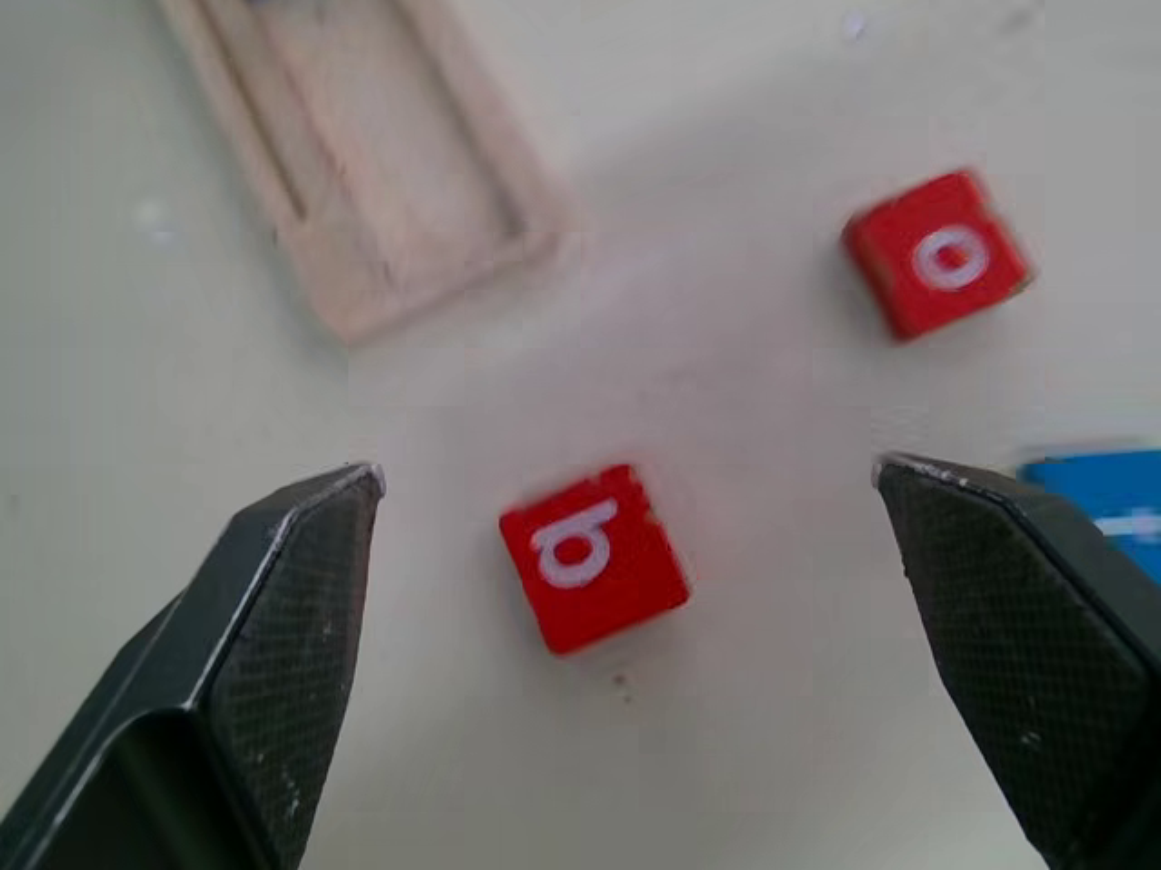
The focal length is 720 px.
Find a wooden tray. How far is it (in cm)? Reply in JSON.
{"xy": [396, 176], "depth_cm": 16.4}
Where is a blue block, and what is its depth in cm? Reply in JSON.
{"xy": [1114, 488], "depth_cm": 13.5}
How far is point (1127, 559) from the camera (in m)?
0.066
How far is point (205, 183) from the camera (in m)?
0.167
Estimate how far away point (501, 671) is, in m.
0.143
